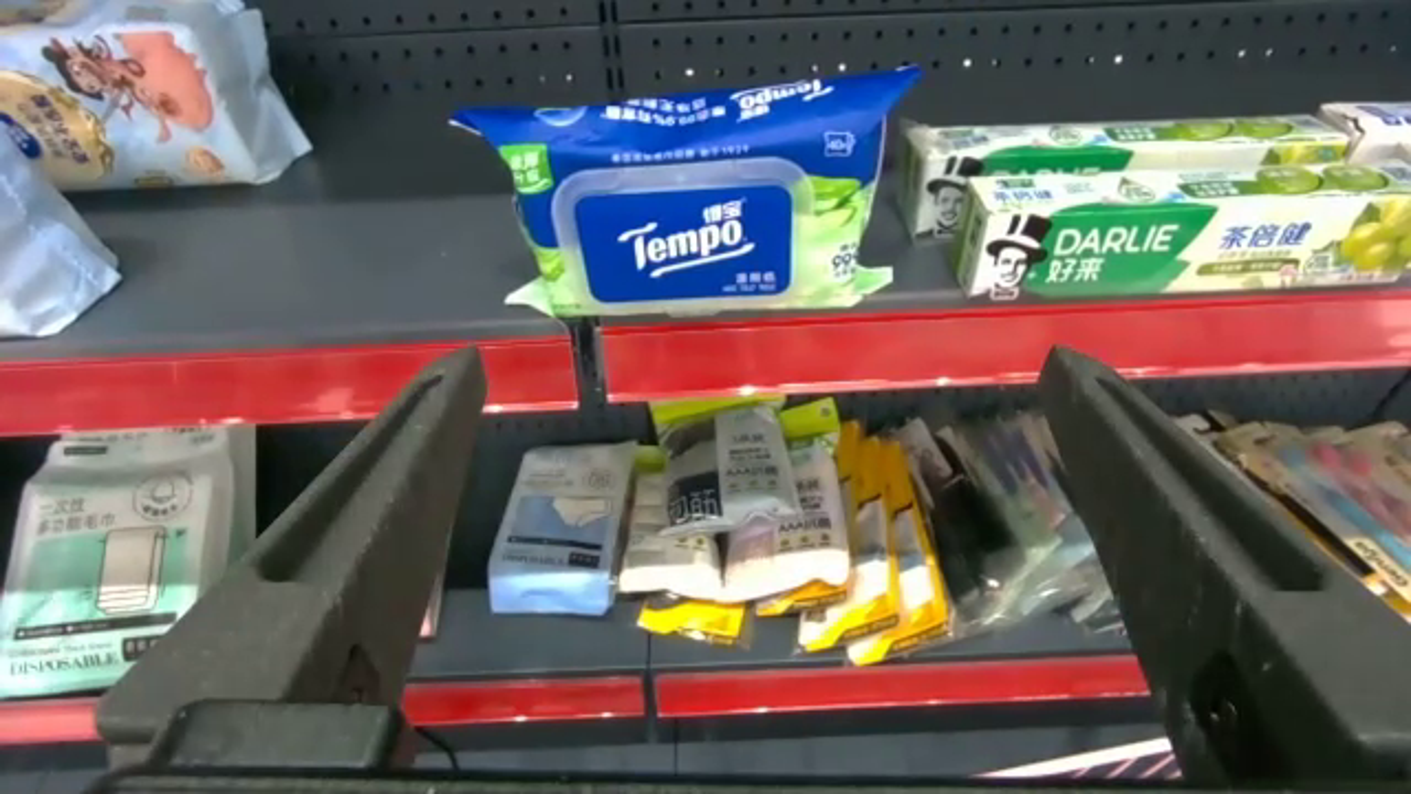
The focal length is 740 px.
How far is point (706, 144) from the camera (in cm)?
30.9
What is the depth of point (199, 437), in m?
0.76
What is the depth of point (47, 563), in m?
0.71
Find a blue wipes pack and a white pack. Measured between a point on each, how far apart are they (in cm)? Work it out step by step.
Blue wipes pack: at (695, 199), depth ≈ 31.8 cm
White pack: at (122, 550), depth ≈ 70.8 cm
Gap across the image ≈ 59.0 cm
Depth gap = 70.8 - 31.8 = 39.0 cm
Straight-line distance = √(gap across the image² + depth gap²) = √(59.0² + 39.0²) = 70.7 cm
